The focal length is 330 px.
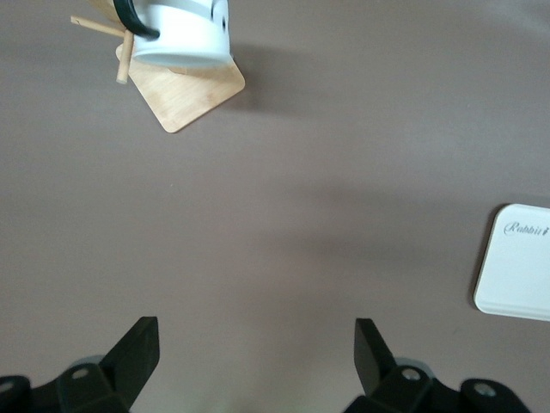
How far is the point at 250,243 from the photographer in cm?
62.1

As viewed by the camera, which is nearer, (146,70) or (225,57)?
(225,57)

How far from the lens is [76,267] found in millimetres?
617

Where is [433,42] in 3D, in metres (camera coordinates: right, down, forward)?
(0.268, -0.288, 0.568)

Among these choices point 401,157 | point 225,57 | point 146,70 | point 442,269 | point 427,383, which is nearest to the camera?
point 427,383

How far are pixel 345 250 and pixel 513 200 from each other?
0.331m

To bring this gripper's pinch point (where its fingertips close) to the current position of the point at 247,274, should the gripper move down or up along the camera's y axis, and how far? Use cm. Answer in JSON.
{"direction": "down", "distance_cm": 5.9}

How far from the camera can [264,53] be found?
561mm

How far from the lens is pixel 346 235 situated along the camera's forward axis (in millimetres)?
626

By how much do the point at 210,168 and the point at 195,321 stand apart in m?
0.298

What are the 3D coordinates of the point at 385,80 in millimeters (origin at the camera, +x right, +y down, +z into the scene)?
(187, -225, 576)

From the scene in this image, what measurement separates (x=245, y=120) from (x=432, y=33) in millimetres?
353

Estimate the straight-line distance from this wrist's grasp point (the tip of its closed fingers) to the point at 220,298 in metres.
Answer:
0.497

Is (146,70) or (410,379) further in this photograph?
(146,70)

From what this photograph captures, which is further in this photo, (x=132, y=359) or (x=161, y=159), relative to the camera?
(x=161, y=159)

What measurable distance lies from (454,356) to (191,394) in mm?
546

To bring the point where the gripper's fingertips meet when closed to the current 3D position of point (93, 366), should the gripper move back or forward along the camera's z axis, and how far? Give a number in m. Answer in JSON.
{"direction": "back", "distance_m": 0.055}

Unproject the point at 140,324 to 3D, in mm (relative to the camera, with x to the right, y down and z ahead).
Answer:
(-58, 49, 141)

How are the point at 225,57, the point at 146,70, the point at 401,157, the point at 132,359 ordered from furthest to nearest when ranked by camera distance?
the point at 401,157, the point at 146,70, the point at 225,57, the point at 132,359

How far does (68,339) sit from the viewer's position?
64.3 cm

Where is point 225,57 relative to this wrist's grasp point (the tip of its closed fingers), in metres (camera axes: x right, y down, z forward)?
(-0.040, -0.210, 0.156)

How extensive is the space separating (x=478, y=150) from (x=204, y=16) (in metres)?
0.537

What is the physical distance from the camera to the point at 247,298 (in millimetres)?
641

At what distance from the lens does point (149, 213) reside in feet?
1.982

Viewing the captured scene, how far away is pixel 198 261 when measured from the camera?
62.4 cm

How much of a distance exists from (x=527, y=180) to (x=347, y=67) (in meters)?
0.399

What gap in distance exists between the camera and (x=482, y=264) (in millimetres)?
645
